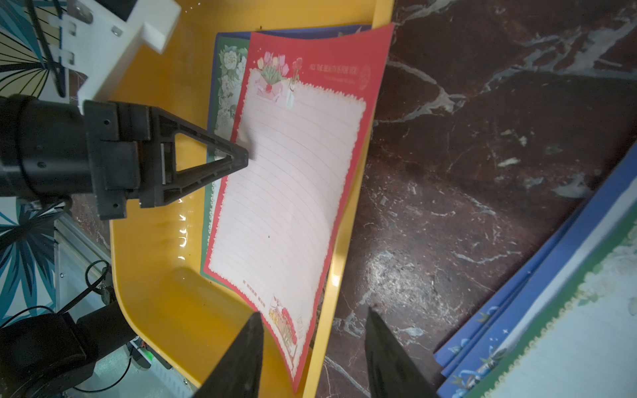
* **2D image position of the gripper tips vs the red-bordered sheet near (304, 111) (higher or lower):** lower
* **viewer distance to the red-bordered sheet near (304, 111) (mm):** 175
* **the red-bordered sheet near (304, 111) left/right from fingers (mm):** left by 9
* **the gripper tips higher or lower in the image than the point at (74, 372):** higher
